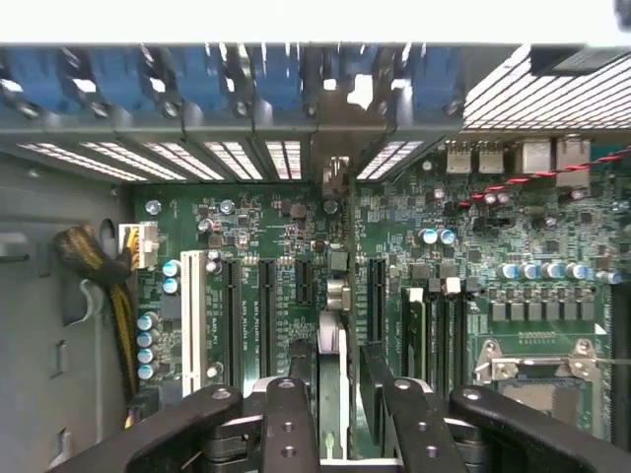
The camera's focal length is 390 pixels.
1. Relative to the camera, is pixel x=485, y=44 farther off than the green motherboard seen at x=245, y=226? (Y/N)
N
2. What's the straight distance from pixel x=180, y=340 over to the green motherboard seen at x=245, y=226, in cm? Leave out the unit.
7.5
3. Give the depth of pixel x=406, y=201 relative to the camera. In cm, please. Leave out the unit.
22.3
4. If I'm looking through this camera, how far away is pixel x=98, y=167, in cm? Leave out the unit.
16.3
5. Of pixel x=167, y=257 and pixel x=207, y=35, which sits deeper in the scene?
pixel x=167, y=257
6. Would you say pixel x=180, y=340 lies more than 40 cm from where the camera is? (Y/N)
N
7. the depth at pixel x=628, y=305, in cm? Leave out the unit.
22.5
